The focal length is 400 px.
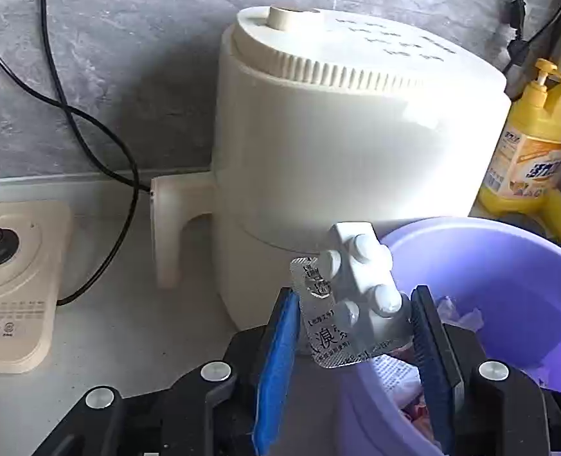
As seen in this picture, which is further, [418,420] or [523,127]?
[523,127]

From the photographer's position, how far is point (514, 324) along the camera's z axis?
0.267 metres

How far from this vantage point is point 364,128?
0.204 meters

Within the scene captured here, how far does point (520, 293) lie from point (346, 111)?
193 mm

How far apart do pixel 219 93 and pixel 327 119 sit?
114mm

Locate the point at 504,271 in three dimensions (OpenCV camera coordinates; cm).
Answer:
(16.3, 3.5, 25.6)

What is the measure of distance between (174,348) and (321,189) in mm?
213

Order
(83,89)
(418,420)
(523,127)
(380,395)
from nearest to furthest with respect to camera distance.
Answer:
(380,395) < (418,420) < (83,89) < (523,127)

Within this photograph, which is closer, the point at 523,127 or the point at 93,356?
the point at 93,356

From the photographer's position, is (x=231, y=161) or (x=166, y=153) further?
(x=166, y=153)

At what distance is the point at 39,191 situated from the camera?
0.427 meters

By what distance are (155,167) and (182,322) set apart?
195mm

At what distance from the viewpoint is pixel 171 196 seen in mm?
304

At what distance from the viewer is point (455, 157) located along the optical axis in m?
0.233

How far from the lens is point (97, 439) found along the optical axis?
2.42 inches

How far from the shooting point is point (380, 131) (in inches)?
8.08

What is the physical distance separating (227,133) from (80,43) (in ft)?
0.763

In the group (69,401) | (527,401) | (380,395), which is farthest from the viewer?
(69,401)

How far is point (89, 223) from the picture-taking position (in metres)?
0.451

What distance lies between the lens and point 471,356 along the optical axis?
0.079m

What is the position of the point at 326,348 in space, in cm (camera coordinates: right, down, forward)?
(1.3, 3.7, 11.7)

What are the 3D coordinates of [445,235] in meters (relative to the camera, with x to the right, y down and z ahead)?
(0.108, 0.006, 0.245)

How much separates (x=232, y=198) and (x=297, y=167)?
6.7 cm
